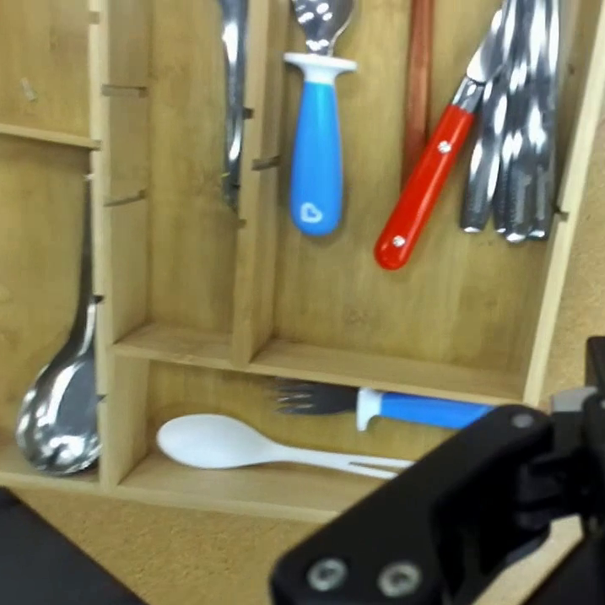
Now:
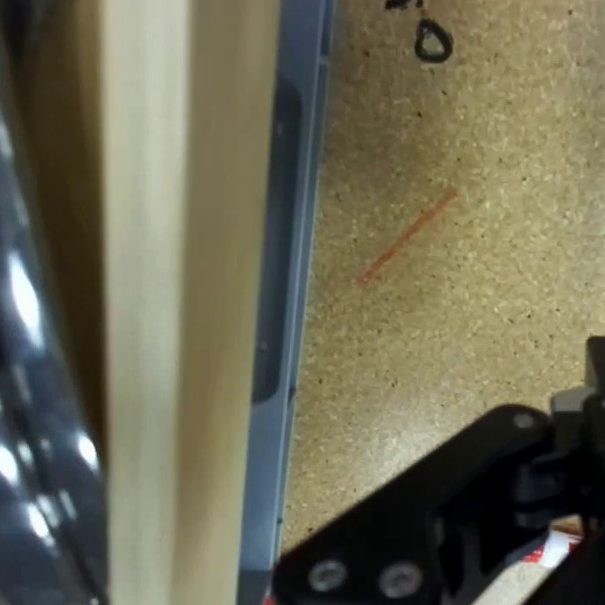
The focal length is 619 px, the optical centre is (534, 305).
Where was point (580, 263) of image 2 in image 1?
out of view
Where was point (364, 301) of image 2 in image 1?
hidden
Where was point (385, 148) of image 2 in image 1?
hidden
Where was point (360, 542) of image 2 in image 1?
on the gripper
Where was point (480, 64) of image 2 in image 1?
out of view
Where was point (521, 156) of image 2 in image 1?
out of view
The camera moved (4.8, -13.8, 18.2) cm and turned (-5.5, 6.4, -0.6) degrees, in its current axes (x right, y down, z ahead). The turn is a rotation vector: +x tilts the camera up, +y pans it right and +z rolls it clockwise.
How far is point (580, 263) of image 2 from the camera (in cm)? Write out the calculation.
Match in image 1: out of view, so can't triangulate
Depth ≈ 24.6 cm
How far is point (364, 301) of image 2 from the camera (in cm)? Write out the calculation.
Match in image 1: hidden, so can't triangulate
Depth ≈ 23.8 cm
